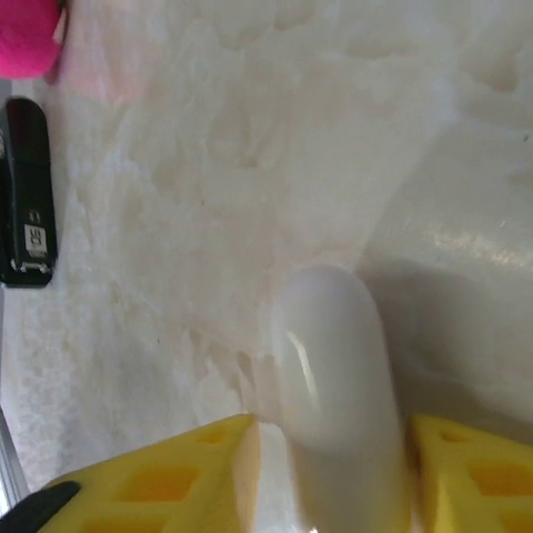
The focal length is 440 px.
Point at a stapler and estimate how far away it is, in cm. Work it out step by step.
Pixel: (12, 152)
Opposite edges: (7, 99), (23, 286)
Size in pixels = √((23 − 7)² + (286 − 99)²) = 188 px
Physical size ≈ 15.2 cm
Depth = focal length × physical size ÷ size in pixels = 440 × 15.2 ÷ 188 = 35.6 cm
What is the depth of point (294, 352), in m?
0.090
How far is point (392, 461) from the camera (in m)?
0.085
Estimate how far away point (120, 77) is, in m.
0.239
